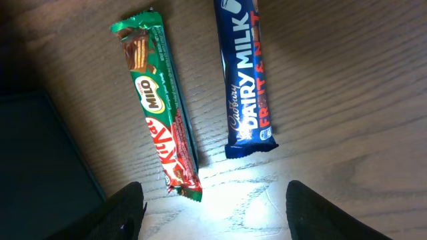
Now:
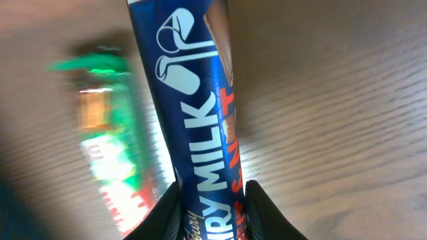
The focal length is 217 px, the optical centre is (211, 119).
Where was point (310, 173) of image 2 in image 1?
[322, 115]
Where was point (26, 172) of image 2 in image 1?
[84, 124]
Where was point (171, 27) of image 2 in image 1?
out of view
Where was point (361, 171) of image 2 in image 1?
[371, 112]
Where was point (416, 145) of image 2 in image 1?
[423, 81]
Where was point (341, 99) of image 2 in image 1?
[342, 41]
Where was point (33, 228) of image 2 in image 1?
[87, 173]
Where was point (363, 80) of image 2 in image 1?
[360, 22]
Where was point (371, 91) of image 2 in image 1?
[369, 32]
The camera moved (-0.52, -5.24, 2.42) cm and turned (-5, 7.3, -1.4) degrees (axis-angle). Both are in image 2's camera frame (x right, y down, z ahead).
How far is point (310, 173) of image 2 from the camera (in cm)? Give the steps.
Match in image 1: (322, 115)
Lens distortion: small
Without the rotation = (322, 115) rotated by (5, -7.3, 1.4) degrees = (290, 99)
Shift in y = 99 - 173 = -74 px
Pixels from centre = 99 - 119 = -20 px
Depth = (focal length * move down - pixels from centre * move ahead) / shift = (217 * (-5.24) - (-20) * 2.42) / (-74) = (-1137.08 - (-48.4)) / (-74) = -1088.68 / (-74) = 14.7 cm
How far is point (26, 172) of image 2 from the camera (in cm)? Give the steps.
Match in image 1: (84, 124)
Lens distortion: small
Without the rotation = (84, 124) rotated by (5, -7.3, 1.4) degrees = (43, 101)
Shift in y = 101 - 172 = -71 px
Pixels from centre = 101 - 119 = -18 px
Depth = (focal length * move down - pixels from centre * move ahead) / shift = (217 * (-5.24) - (-18) * 2.42) / (-71) = (-1137.08 - (-43.56)) / (-71) = -1093.52 / (-71) = 15.4 cm
